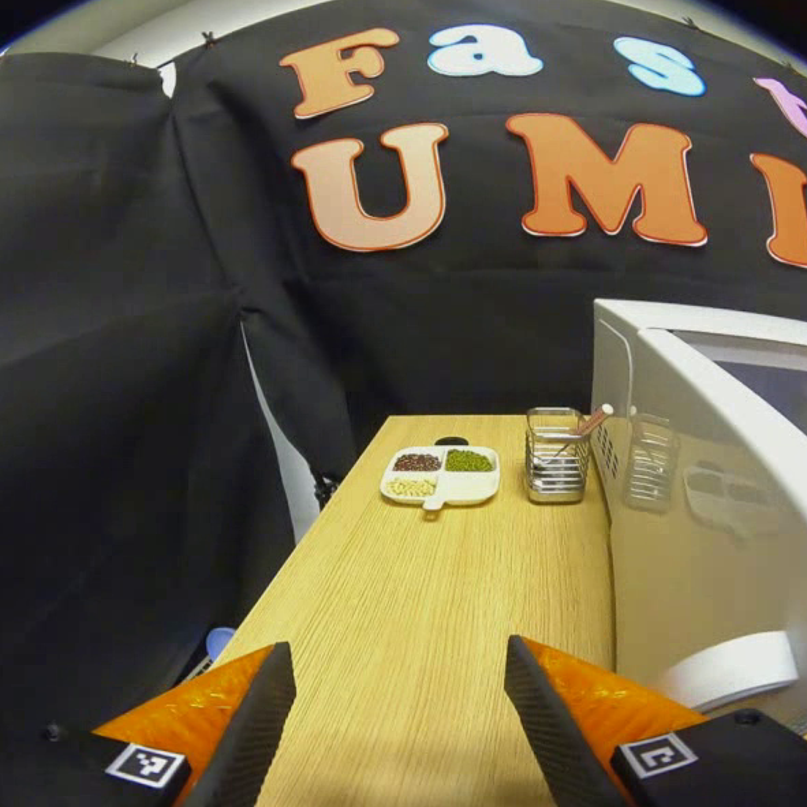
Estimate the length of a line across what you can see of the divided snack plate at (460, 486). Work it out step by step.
Actual size ≈ 16.3 cm
Edge pixels: (383, 477), (499, 477)
Apparent size = 499 - 383 = 116 px
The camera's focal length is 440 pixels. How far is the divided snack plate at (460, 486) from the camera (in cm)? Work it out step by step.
Distance from the camera = focal length × actual size / apparent size = 440 × 16.3 / 116 = 61.8 cm
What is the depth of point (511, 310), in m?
0.769
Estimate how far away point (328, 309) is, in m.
0.908
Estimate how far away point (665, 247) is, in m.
0.586
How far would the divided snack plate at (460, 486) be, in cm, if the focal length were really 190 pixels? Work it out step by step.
Distance from the camera = focal length × actual size / apparent size = 190 × 16.3 / 116 = 26.7 cm
